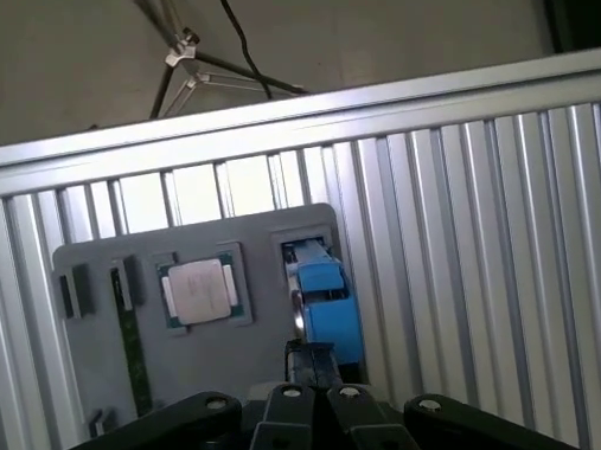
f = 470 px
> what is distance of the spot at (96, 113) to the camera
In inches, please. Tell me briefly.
43.7 inches.
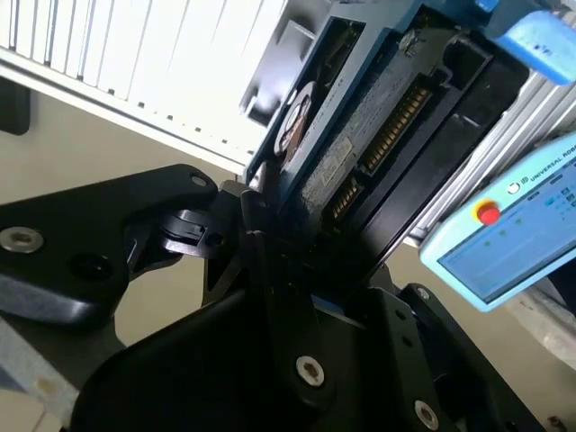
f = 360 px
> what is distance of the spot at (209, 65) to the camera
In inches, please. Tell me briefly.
18.0 inches.
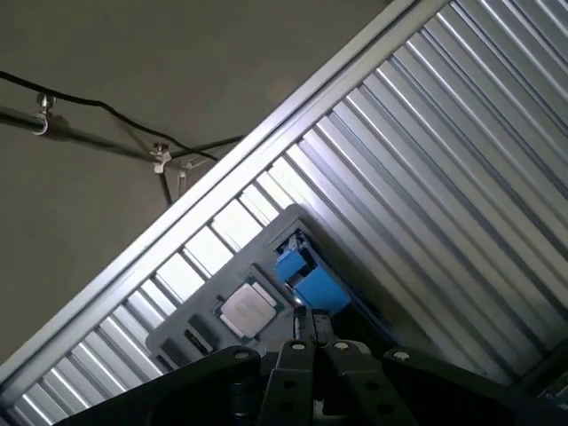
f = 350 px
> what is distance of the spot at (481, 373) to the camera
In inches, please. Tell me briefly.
13.7 inches.
